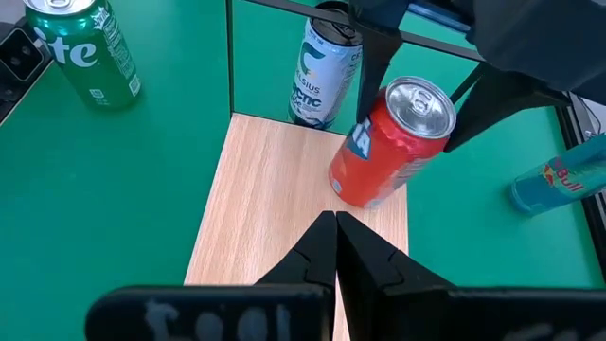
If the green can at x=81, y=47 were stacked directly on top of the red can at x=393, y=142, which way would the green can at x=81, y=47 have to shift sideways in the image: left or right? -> Right
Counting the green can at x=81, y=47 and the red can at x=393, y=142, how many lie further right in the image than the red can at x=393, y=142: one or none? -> None
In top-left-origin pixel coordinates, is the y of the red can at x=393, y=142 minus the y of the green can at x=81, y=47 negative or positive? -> Positive
